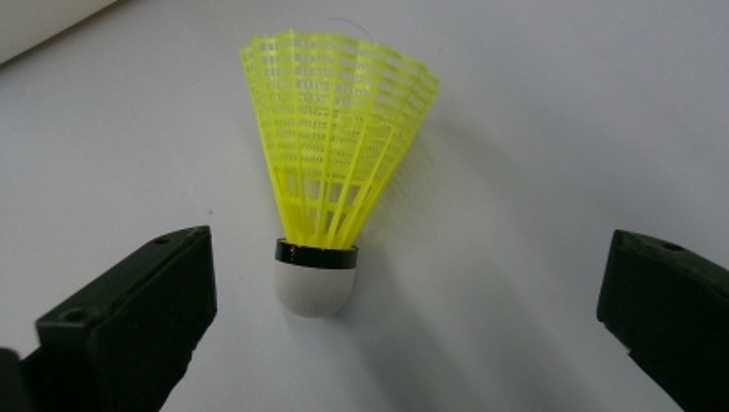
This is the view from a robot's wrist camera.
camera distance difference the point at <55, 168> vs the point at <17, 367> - 12 centimetres
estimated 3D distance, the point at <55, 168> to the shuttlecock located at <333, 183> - 14 centimetres
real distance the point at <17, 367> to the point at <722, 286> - 10 centimetres
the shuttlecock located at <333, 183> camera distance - 12 centimetres
